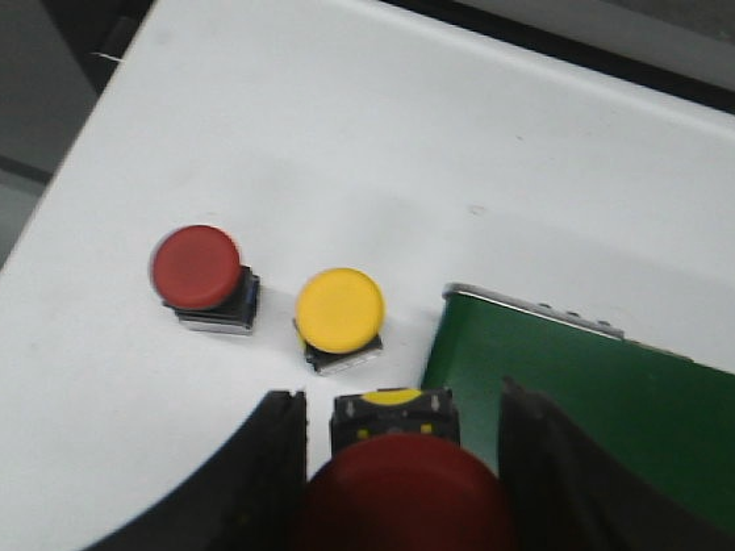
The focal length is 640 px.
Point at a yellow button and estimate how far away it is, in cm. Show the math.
Pixel: (339, 312)
Edges: (296, 311), (384, 311)
Span in pixels = 384 - 296 = 88 px
Physical span ~ 3.8 cm
Depth = focal length * physical span / span in pixels = 640 * 3.8 / 88 = 27.6 cm
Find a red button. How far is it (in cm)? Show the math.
Pixel: (196, 270)
Edges: (151, 267), (239, 267)
Span in pixels = 239 - 151 = 88 px
Physical span ~ 3.6 cm
Depth = focal length * physical span / span in pixels = 640 * 3.6 / 88 = 26.2 cm
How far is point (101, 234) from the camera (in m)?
0.354
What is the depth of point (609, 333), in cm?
28.7
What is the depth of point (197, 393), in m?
0.333
